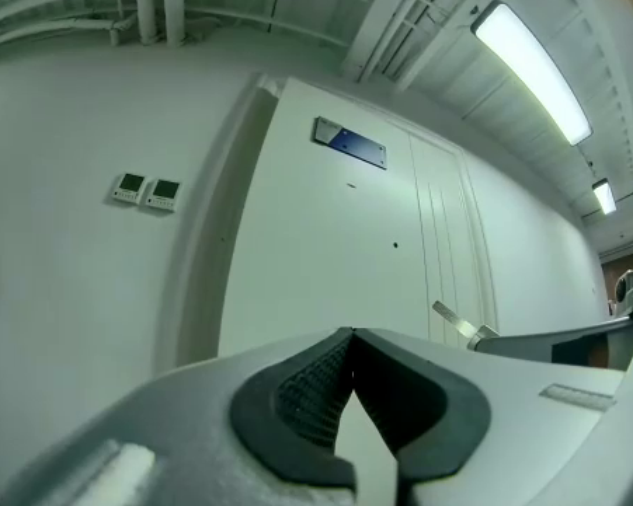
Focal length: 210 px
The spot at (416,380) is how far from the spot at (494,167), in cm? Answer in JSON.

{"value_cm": 156.5}

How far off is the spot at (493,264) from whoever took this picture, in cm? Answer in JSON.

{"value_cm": 72.9}

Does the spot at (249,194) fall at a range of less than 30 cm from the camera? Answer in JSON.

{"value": false}

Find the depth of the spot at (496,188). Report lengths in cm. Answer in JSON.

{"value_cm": 92.4}

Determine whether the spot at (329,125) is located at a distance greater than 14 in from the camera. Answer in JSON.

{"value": true}

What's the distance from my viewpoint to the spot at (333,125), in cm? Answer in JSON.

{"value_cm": 60.2}

